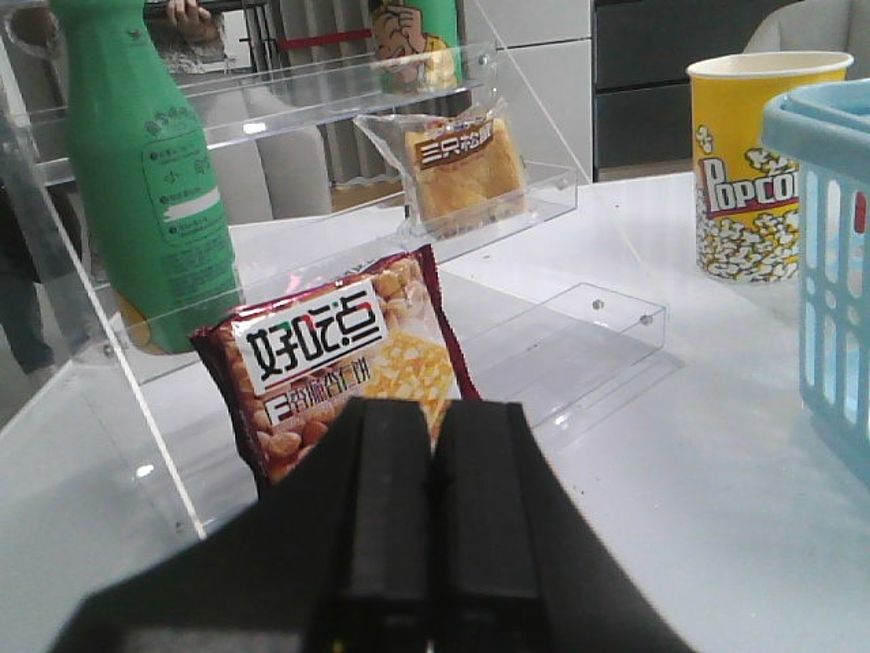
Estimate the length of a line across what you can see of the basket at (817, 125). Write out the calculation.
True size: about 18.6 cm
Edges: (815, 85), (815, 414)
Size in pixels = 414 - 85 = 329 px
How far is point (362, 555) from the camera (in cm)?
7.7
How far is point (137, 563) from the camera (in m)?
0.36
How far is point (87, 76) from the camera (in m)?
0.31
